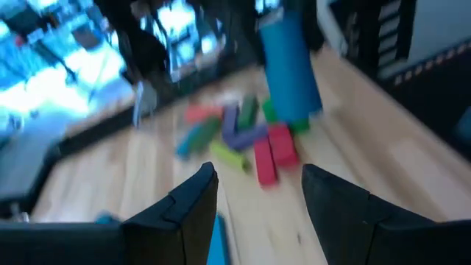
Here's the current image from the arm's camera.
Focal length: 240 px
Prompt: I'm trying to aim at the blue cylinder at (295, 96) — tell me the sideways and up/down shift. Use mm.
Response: right: 24, up: 29

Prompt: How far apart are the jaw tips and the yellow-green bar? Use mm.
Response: 256

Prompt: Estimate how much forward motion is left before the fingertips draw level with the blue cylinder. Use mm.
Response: 45

